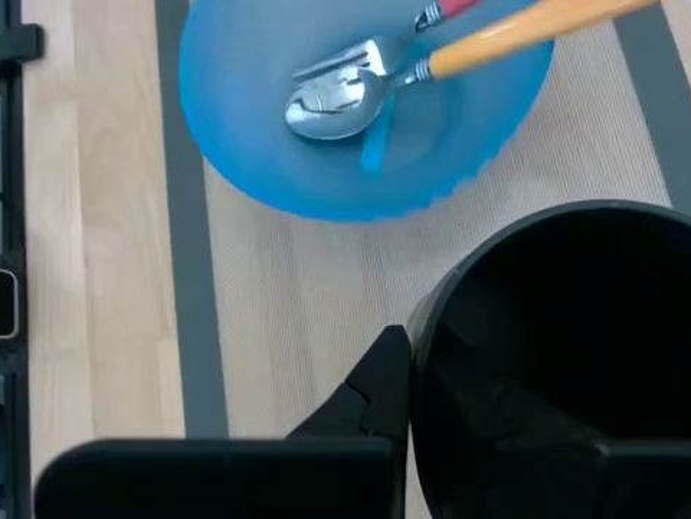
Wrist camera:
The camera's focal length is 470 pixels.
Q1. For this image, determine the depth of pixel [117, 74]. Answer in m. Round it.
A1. 0.32

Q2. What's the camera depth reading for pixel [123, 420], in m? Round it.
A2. 0.27

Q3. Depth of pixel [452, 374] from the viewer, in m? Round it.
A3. 0.08

